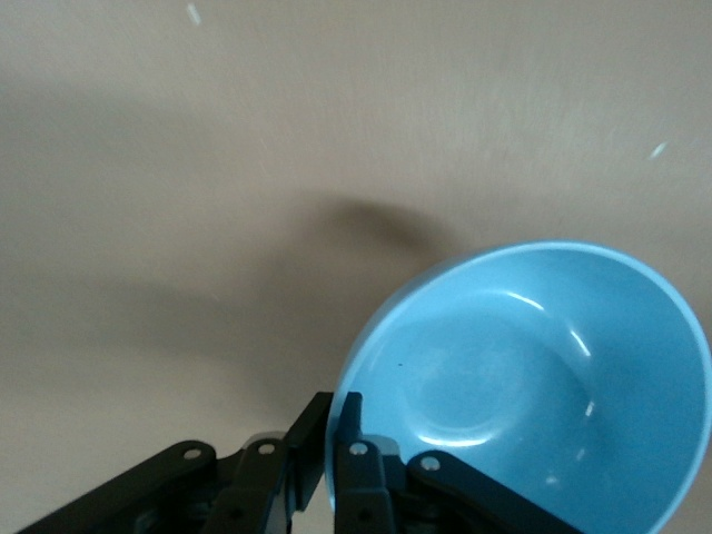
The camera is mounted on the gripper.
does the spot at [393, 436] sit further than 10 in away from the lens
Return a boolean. false
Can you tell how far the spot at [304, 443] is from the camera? 12.4 cm
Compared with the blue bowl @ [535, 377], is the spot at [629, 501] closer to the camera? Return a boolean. true
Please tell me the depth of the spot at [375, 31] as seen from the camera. 18.2 cm
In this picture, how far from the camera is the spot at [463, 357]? 19.1 cm
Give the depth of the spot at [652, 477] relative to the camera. 16.2 cm
